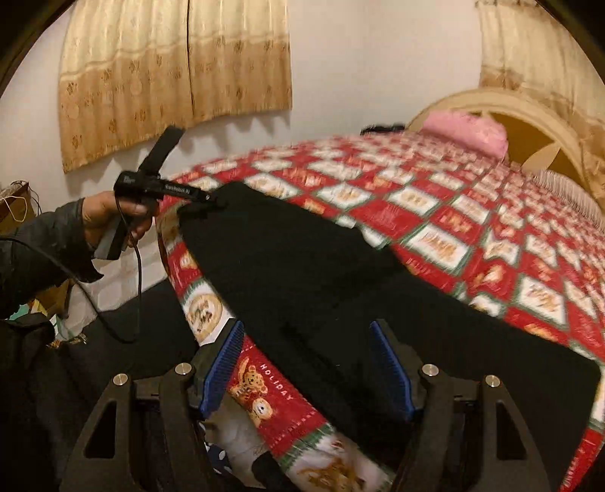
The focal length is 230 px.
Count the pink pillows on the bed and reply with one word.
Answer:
One
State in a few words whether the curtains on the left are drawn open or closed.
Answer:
Drawn closed
The surface at (434, 160) vs the surface at (140, 131), which is nearer the lens?
Answer:
the surface at (434, 160)
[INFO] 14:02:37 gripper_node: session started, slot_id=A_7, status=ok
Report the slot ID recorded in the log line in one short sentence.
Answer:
The slot ID is A_7.
The spot at (302, 272) or the spot at (124, 321): which one is farther away from the camera?
Answer:
the spot at (124, 321)
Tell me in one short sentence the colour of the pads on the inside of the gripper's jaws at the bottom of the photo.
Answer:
The pads on the inside of the jaws are blue.
